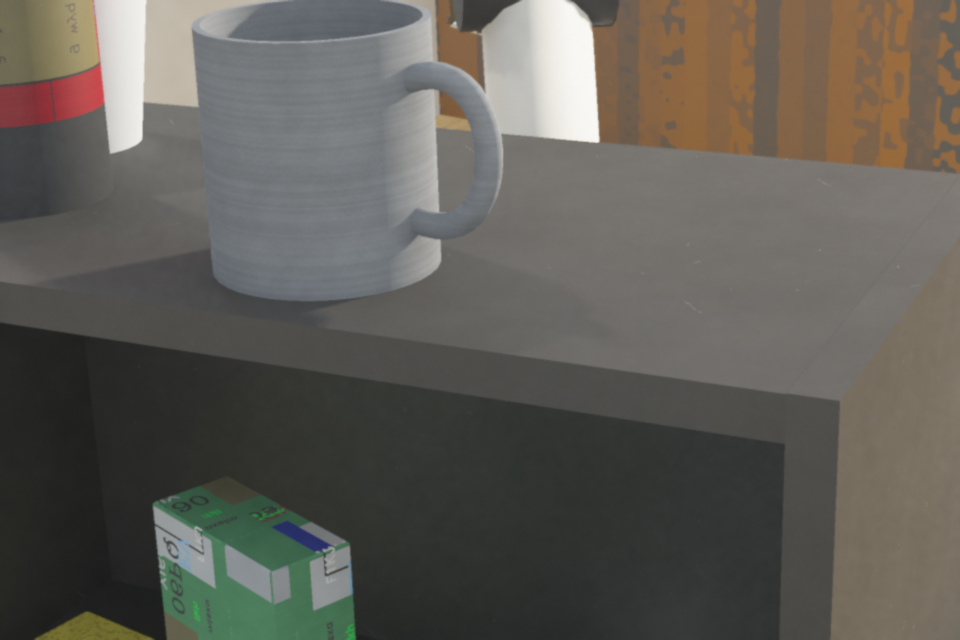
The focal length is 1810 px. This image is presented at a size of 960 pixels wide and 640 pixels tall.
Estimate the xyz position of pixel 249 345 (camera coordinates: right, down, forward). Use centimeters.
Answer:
(-8.2, 0.9, 64.9)

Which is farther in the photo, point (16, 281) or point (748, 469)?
point (748, 469)

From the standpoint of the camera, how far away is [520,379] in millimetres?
604

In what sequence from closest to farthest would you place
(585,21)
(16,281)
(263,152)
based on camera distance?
(263,152) < (16,281) < (585,21)

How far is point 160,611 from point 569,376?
1.715 ft

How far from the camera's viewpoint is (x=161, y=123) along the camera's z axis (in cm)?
91.9

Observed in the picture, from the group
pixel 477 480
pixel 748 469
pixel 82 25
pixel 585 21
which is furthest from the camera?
pixel 585 21

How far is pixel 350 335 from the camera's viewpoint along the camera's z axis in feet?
2.061

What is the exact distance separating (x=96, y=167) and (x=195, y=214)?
54 millimetres

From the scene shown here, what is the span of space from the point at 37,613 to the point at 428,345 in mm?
496

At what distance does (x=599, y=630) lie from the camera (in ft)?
3.097

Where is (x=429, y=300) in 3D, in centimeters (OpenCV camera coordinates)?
(-1.8, -0.7, 65.5)

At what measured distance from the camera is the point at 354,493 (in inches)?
38.77

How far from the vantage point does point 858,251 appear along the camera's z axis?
2.270ft

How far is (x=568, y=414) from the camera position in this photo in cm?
90.9

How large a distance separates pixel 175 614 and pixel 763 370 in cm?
33.0

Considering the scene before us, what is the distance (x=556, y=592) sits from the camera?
948mm

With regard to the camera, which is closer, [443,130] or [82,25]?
[82,25]

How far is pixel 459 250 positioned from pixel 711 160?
0.540 ft

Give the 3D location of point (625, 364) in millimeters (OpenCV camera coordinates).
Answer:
(47, 14, 591)

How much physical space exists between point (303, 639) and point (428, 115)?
225 millimetres

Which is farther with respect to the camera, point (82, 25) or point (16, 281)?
point (82, 25)

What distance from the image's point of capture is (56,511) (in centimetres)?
102.9
